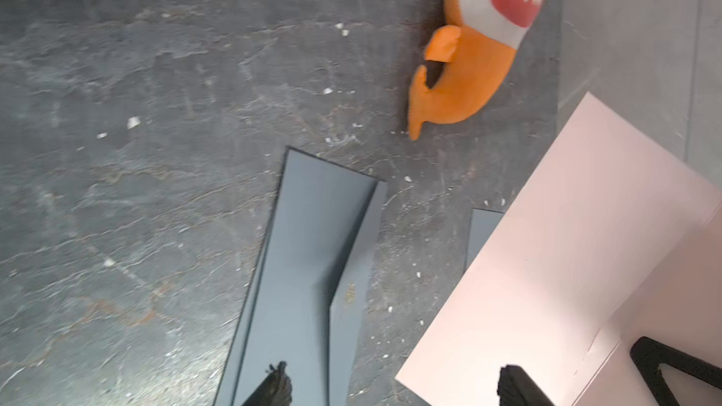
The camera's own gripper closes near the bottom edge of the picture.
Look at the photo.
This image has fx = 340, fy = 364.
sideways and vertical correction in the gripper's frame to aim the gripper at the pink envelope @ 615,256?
0.145 m to the right, 0.043 m down

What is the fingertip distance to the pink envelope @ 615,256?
approx 0.193 m

